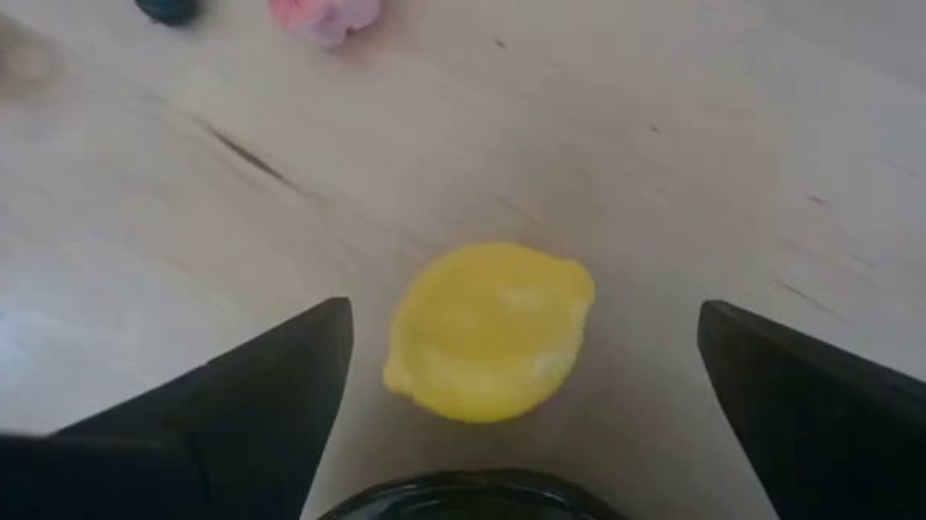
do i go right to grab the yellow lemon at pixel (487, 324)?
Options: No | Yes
No
